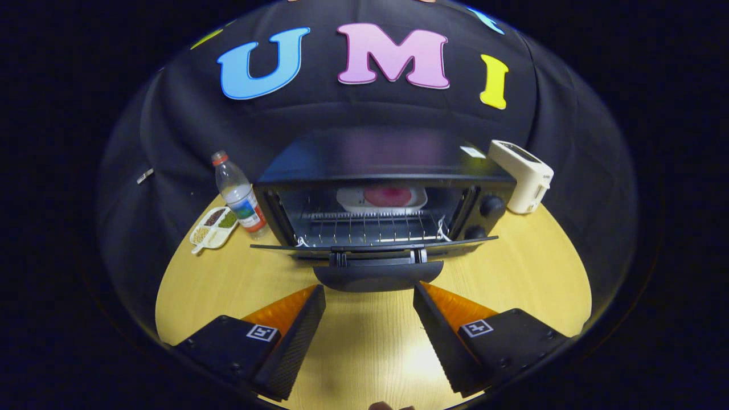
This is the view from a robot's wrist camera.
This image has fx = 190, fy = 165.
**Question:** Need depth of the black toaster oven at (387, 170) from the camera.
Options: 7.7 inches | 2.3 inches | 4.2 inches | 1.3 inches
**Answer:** 7.7 inches

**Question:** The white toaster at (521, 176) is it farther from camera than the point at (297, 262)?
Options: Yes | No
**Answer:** Yes

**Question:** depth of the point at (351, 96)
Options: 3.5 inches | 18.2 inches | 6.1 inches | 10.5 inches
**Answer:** 18.2 inches

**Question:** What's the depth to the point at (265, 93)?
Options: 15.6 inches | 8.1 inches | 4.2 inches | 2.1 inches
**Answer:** 15.6 inches

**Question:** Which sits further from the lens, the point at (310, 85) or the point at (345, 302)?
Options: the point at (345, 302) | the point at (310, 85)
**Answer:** the point at (310, 85)

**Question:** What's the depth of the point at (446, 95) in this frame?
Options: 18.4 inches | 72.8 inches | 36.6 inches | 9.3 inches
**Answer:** 18.4 inches

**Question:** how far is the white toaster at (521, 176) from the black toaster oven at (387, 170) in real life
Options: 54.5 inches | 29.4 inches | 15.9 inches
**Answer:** 15.9 inches

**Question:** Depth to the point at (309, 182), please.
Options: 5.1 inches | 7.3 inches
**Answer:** 7.3 inches

